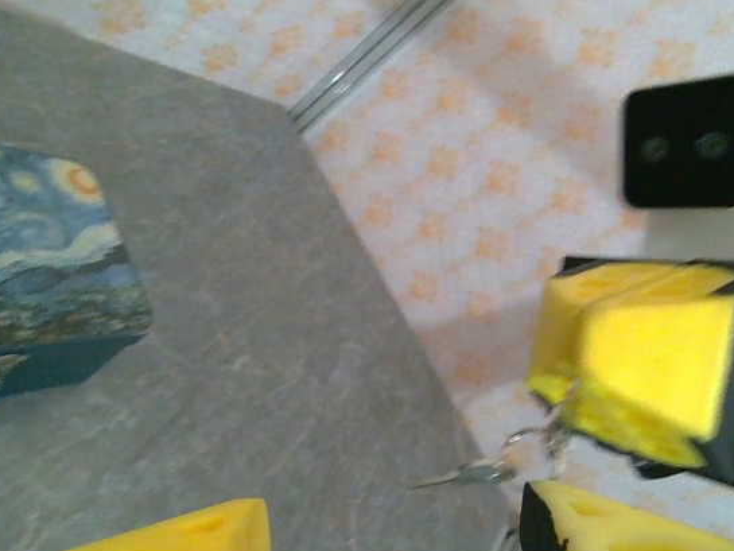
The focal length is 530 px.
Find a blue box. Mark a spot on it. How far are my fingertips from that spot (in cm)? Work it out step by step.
Where the fingertips would meet: at (393, 509), depth ~ 9.4 cm
Blue box: at (43, 259), depth ~ 29.1 cm
Forward = object depth - fingertip depth = 29.1 - 9.4 = 19.7 cm
Right of the fingertips ~ -19.1 cm
Down from the fingertips ~ -6.5 cm
Straight-line distance = sqrt(forward**2 + right**2 + down**2) = sqrt(19.7**2 + (-19.1)**2 + (-6.5)**2) = 28.2 cm
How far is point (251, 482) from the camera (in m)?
0.42
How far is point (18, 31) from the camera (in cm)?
46.5
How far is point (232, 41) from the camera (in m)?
0.65
